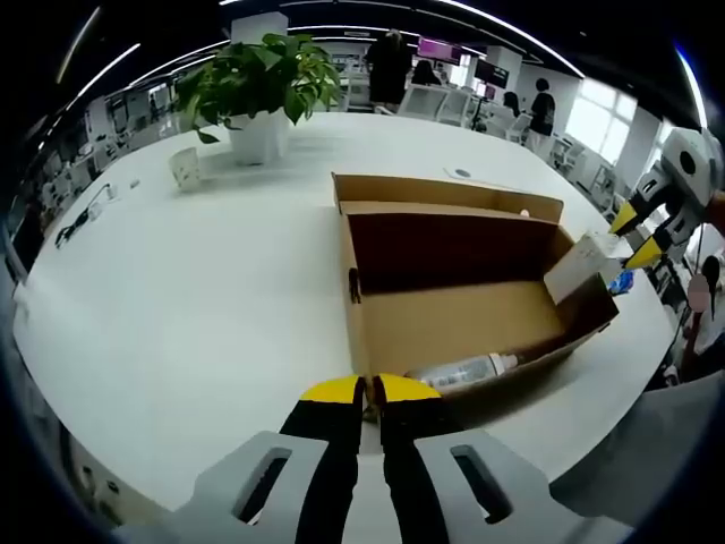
**What's the distance between the spot at pixel x=432, y=345 and the spot at pixel x=486, y=306 in millimeters? Reply in plain English.**
It's about 90 millimeters.

**Which is at less depth: the spot at pixel x=544, y=336 or the spot at pixel x=525, y=298? Reply in plain English.**
The spot at pixel x=544, y=336 is nearer.

**Verify: the spot at pixel x=358, y=214 has smaller depth from the camera than the spot at pixel x=486, y=306. (yes/no)**
Yes

**please estimate depth for the spot at pixel x=216, y=400
Use millimeters. Reply in plain English.**
Approximately 160 millimeters.

